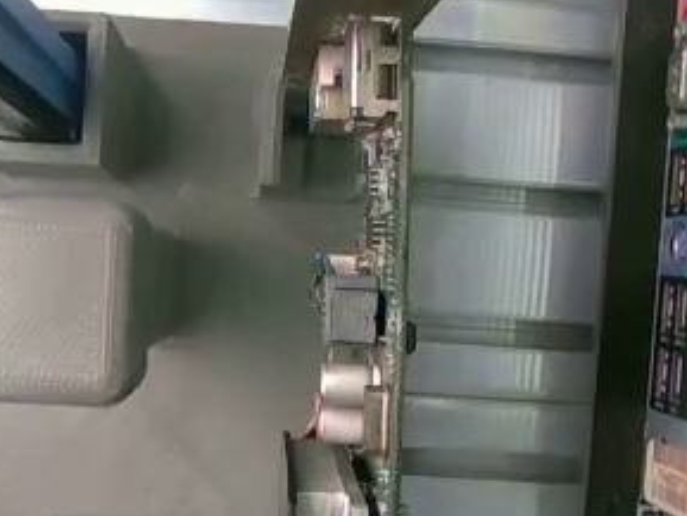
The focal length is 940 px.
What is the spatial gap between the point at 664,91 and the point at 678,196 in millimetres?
31

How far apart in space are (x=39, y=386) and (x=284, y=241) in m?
0.149

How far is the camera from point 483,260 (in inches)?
11.14

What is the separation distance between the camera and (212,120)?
0.892 feet

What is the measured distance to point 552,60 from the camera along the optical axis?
0.934 feet

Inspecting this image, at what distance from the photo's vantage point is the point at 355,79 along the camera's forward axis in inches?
5.41

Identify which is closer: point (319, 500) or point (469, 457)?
point (319, 500)

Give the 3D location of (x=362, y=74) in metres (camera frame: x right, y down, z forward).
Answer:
(0.003, -0.026, 0.137)

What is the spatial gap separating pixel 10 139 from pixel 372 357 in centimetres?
12.7

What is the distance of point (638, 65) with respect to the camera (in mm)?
268

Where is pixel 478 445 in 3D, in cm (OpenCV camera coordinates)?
(4.0, 5.6, 28.2)

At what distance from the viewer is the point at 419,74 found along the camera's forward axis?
0.282 metres

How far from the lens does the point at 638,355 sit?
0.268m

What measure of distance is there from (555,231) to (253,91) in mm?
99

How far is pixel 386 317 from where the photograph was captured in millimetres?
142

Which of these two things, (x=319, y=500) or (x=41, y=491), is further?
(x=41, y=491)
